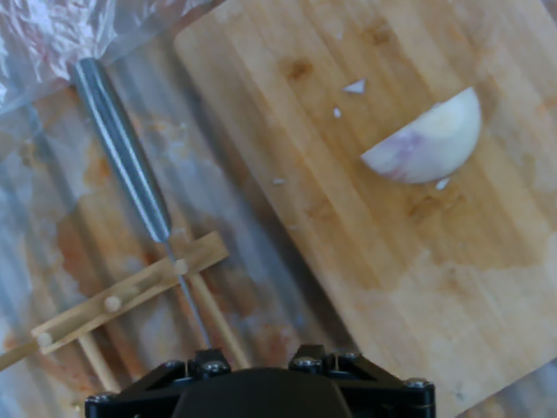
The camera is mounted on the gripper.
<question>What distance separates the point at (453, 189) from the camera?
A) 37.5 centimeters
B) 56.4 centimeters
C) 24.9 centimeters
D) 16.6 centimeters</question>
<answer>A)</answer>
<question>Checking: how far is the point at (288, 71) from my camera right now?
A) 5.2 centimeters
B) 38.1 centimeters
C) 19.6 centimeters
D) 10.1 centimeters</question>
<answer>B)</answer>
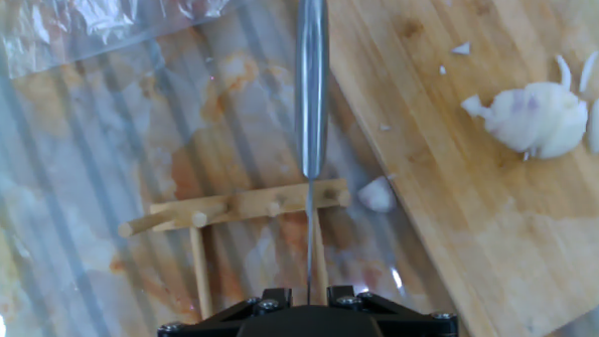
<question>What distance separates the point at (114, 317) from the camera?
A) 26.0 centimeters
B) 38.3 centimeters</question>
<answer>B)</answer>
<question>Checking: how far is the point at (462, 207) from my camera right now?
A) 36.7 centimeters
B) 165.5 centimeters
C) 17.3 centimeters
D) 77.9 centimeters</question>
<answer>A)</answer>
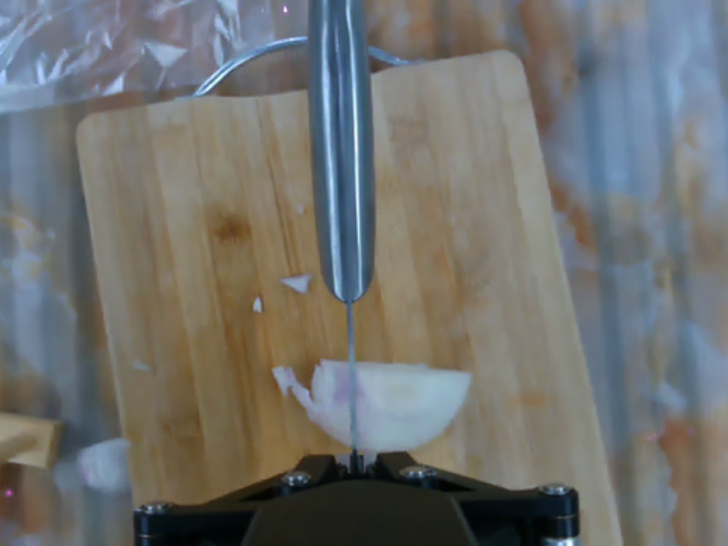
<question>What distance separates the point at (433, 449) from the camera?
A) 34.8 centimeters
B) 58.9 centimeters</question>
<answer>A)</answer>
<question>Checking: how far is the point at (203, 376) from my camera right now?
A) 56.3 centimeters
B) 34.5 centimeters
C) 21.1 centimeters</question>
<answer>B)</answer>
